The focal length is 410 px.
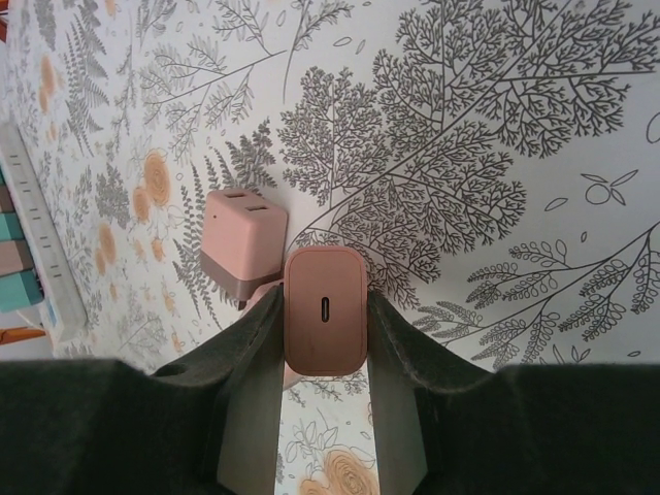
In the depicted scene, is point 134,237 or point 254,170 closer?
point 254,170

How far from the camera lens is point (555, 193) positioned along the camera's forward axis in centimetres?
11.8

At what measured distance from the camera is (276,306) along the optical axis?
0.123 m

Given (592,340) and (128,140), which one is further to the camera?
(128,140)

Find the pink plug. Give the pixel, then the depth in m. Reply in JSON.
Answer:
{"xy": [325, 309], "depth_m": 0.133}

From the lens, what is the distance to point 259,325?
0.342 feet

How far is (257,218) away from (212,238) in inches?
1.30

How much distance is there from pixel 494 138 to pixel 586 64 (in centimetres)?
3.0

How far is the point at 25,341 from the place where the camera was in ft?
2.555

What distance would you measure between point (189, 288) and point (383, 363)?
22.9cm

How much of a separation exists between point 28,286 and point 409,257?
0.545 metres

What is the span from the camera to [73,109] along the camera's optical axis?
1.278ft

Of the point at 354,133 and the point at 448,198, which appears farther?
the point at 354,133

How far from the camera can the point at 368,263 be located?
172 mm

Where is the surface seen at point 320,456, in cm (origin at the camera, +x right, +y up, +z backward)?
(-0.7, -11.7, -22.4)

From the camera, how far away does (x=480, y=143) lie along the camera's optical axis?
130 millimetres

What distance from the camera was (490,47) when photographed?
12.2 cm

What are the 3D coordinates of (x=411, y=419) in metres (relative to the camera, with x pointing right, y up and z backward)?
(0.012, -0.026, -0.062)
